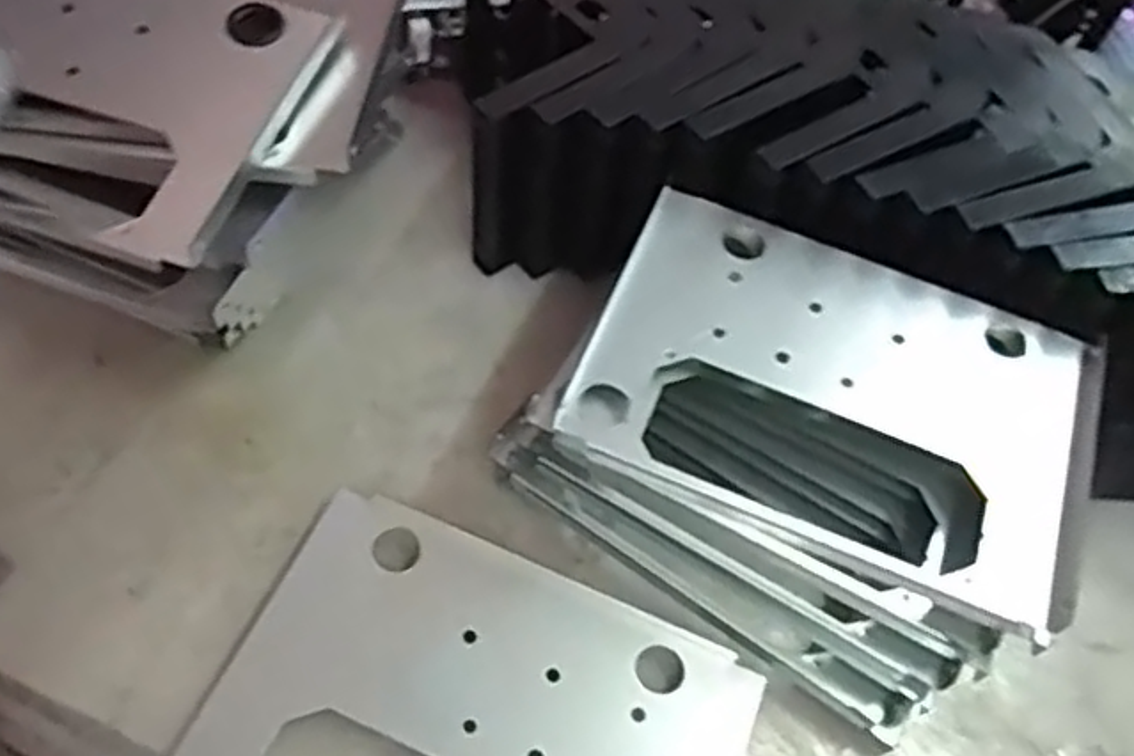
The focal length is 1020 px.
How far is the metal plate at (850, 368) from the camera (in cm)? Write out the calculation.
Edge pixels: (611, 292), (1088, 506)
Actual size ≈ 21.7 cm
Size in pixels = sqrt((1088 - 611)^2 + (506 - 292)^2) = 523 px
Distance from the camera = focal length * actual size / size in pixels = 1020 * 21.7 / 523 = 42.3 cm
